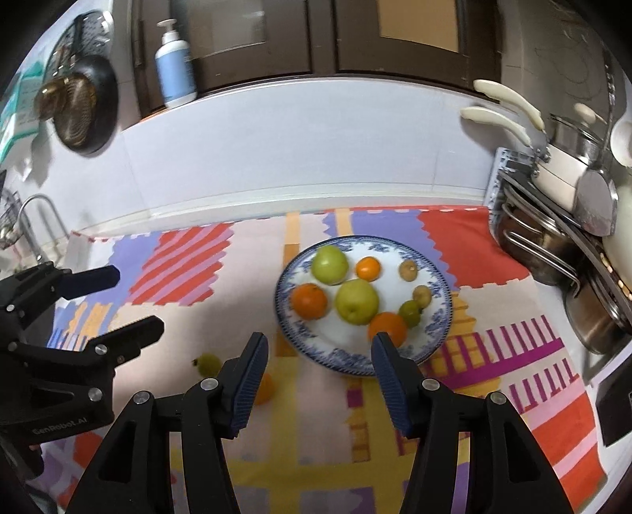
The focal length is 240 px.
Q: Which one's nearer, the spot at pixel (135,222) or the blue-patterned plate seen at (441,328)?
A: The blue-patterned plate seen at (441,328)
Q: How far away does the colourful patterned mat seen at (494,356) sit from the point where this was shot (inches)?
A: 8.6 inches
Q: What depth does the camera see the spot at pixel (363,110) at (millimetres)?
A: 320 millimetres
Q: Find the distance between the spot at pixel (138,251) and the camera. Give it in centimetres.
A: 40.0 centimetres
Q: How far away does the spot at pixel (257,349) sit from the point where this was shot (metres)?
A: 0.102 metres
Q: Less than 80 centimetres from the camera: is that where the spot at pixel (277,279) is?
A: Yep
